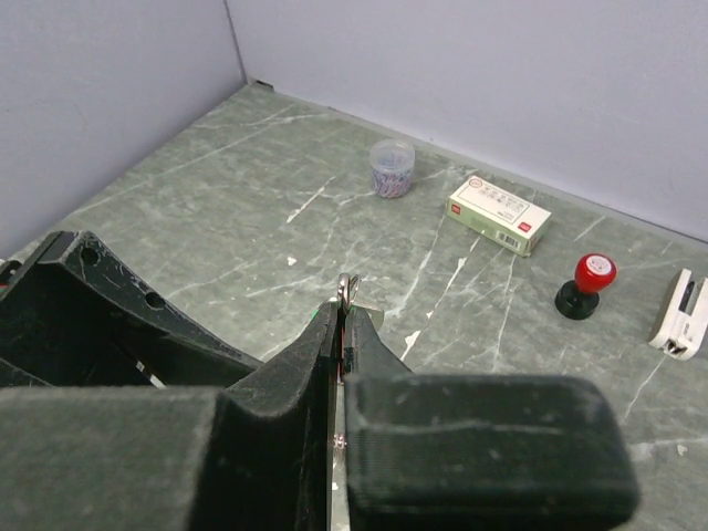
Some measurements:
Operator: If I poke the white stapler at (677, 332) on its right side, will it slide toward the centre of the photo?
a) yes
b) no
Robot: a)
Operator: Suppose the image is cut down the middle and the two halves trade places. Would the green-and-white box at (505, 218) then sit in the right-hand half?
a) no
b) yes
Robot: a)
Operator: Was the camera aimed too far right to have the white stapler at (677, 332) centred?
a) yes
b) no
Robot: b)
